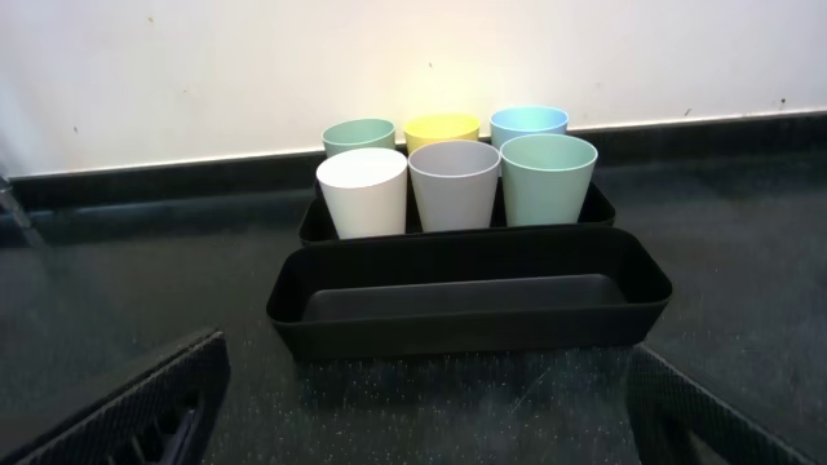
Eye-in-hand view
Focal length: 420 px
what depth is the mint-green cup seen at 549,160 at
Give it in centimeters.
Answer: 37.0 centimeters
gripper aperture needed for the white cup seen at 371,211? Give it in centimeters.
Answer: 6.5 centimeters
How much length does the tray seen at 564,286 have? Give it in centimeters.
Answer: 26.7 centimeters
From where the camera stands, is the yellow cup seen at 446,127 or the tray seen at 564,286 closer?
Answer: The tray
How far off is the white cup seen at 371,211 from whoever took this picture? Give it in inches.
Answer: 13.1 inches
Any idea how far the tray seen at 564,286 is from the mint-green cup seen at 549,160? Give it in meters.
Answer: 0.112 meters
